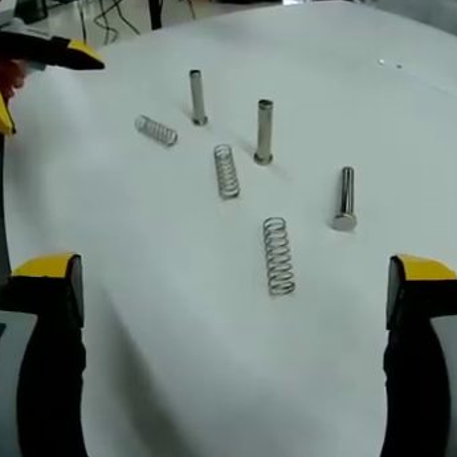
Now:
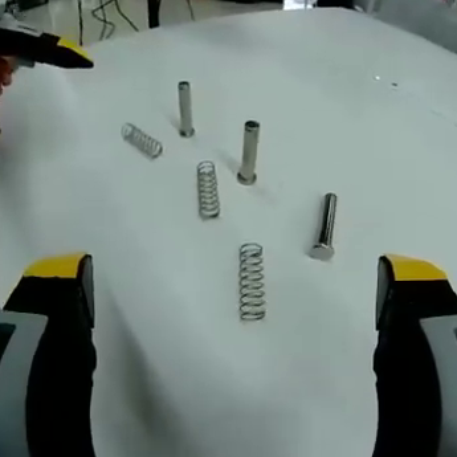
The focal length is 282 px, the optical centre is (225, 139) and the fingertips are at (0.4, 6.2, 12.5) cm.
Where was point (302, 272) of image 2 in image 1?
[326, 244]
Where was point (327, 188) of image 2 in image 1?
[343, 163]
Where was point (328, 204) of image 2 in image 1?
[346, 177]
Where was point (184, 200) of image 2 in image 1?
[202, 184]
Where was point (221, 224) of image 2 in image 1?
[241, 204]
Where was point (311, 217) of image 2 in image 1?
[330, 191]
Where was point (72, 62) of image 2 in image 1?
[82, 64]
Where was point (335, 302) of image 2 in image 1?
[360, 276]
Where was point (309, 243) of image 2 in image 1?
[330, 214]
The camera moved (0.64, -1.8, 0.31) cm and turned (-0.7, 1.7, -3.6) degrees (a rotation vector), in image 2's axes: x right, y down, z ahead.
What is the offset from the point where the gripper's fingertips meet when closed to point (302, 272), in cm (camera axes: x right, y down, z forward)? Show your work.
In image 1: (326, 244)
Lens distortion: too large to triangulate
Depth by eye: about 17.4 cm
Right of the camera: about 5.4 cm
Down from the camera: about 9.2 cm
From the fingertips = (right, down, depth) - fingertips = (5.4, 9.2, 17.4) - (0.4, 6.2, 12.5) = (5.0, 3.0, 4.9) cm
Between the fingers? no
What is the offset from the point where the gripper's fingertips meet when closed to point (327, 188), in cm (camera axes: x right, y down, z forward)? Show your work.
In image 1: (343, 163)
Lens distortion: small
Corrected for the turn = (343, 163) rotated by (0.7, -1.7, 3.6) degrees = (332, 166)
Parallax in y = 166 - 188 = -22 px
Pixels from centre = 166 - 139 = 27 px
Depth = (focal length * move down - pixels from centre * move ahead) / parallax = (282 * (-1.8) - 27 * 0.31) / (-22) = (-507.6 - 8.37) / (-22) = -515.97 / (-22) = 23.5 cm
Right of the camera: about 9.1 cm
Down from the camera: about 4.4 cm
From the fingertips = (right, down, depth) - fingertips = (9.1, 4.4, 23.5) - (0.4, 6.2, 12.5) = (8.7, -1.8, 11.0) cm
Between the fingers? no
